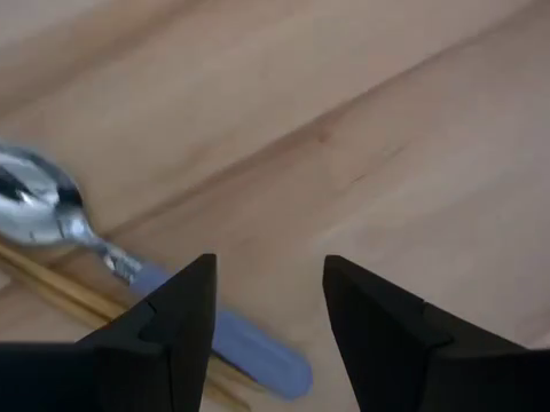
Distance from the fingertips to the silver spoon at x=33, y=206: 99 mm.
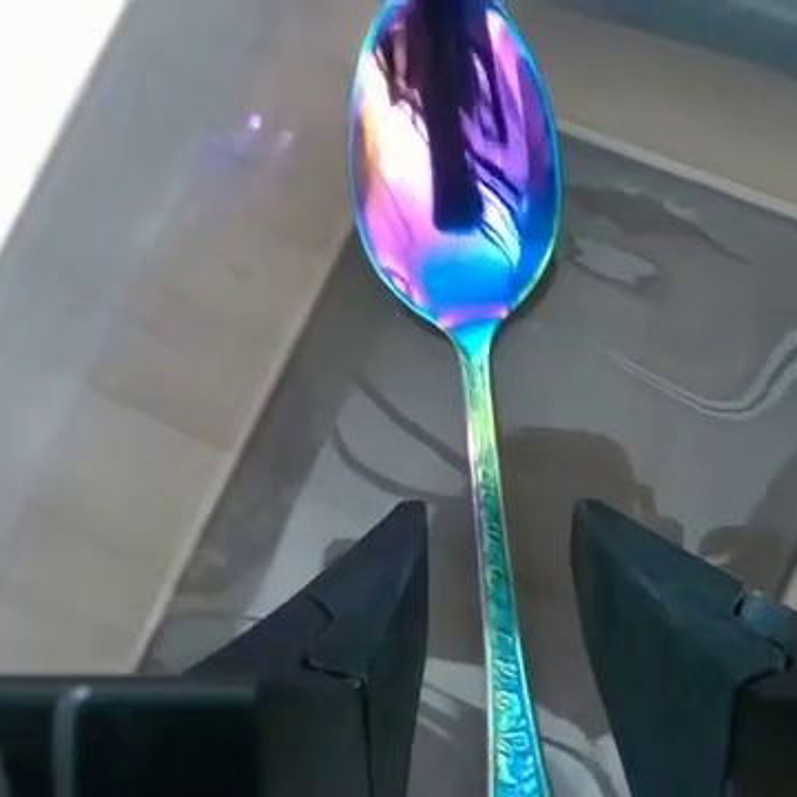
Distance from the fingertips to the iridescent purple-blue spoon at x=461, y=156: 69 mm.
